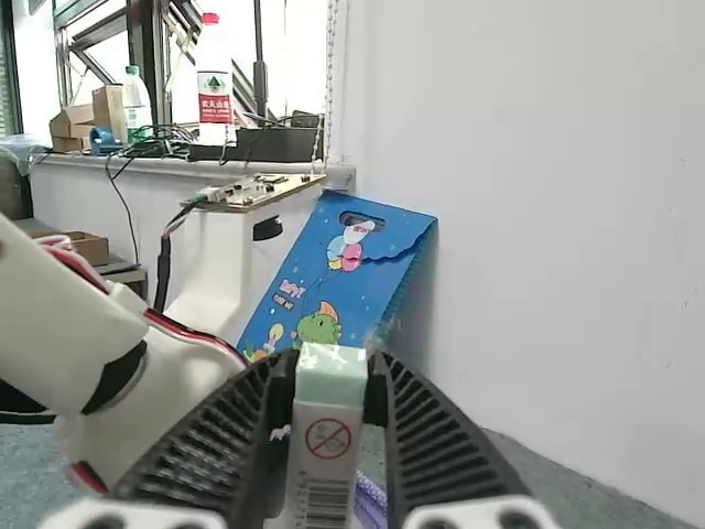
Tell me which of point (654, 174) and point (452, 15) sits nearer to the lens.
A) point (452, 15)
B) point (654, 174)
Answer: B
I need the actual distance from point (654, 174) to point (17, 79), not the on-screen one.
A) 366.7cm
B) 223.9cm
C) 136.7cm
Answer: B
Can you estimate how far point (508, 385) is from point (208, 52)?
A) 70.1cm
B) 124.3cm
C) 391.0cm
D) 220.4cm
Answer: A
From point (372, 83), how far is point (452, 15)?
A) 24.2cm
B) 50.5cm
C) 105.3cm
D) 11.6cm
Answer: D
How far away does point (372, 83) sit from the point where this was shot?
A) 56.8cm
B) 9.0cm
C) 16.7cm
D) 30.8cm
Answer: A
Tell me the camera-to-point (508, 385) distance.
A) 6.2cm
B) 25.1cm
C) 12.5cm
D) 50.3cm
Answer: D
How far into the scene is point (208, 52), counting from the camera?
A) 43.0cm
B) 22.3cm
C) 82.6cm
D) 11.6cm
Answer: C
